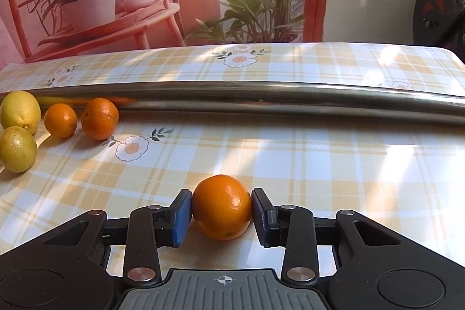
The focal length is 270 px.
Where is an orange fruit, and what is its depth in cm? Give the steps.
Location: (220, 201)
Opposite edges: (221, 174), (221, 240)
Apparent size = 240 - 174 = 66 px
True size ≈ 3.4 cm
Distance = focal length · true size / apparent size = 270 · 3.4 / 66 = 13.9 cm
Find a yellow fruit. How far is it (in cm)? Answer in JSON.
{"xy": [15, 147], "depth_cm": 20.3}
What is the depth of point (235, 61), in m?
0.313
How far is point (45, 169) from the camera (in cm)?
22.3
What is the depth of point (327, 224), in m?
0.084
